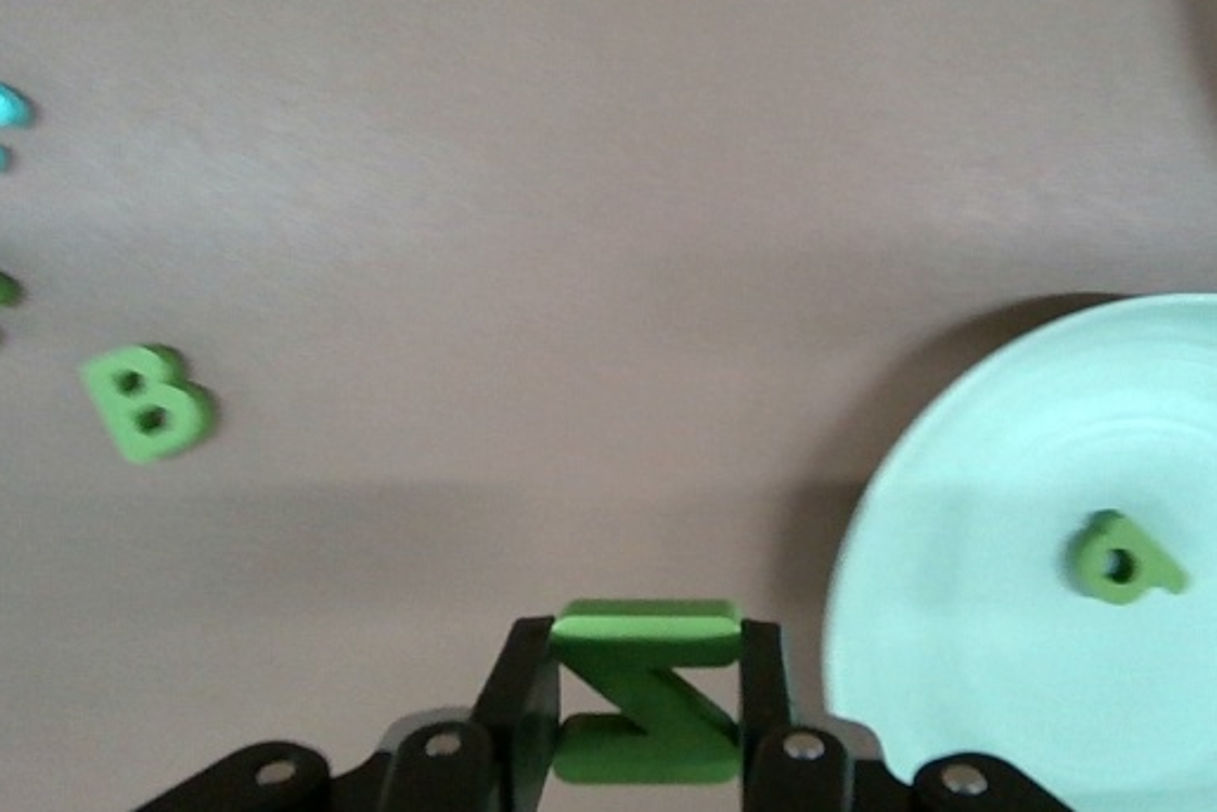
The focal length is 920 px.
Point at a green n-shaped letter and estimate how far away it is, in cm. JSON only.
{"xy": [673, 735], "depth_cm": 14.9}
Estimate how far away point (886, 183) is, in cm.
26.5
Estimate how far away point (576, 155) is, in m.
0.258
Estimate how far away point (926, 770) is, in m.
0.112
